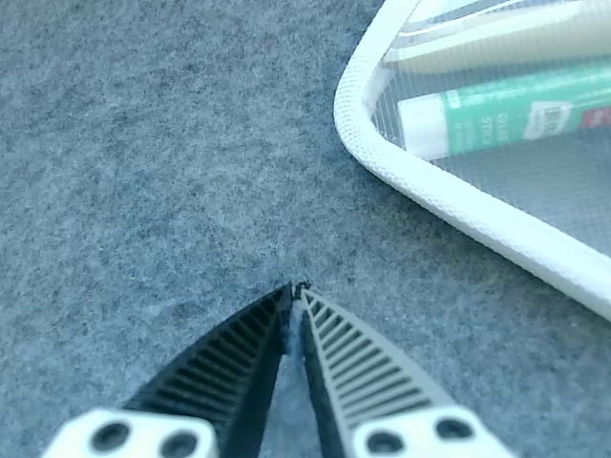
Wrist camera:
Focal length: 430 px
Who's farther from the camera here, the pouch near column 458, row 204 or the surface at column 60, row 349? Reply in plain English.
I'd go with the surface at column 60, row 349.
Who's farther from the camera here, the surface at column 510, row 142 or the surface at column 182, row 257? Reply in plain English.
I'd go with the surface at column 182, row 257.
Who's farther from the camera here, the surface at column 591, row 118 or the surface at column 170, row 202? Reply in plain English.
I'd go with the surface at column 170, row 202.
At what distance from the camera does the surface at column 311, row 266 appear? In inches, please. Reply in plain English.
It's roughly 5.7 inches from the lens.
Distance from the surface at column 311, row 266 to the pouch near column 458, row 204? In inches, please. Reply in plain English.
I'd say 2.0 inches.
Along the viewing direction, how far away is the surface at column 543, row 25? In inches, please. Reply in plain English.
5.2 inches.
Report the point-to-point distance between the surface at column 543, row 25 and the surface at column 591, row 118. In inches, please. Reply in plain English.
They're about 1.3 inches apart.
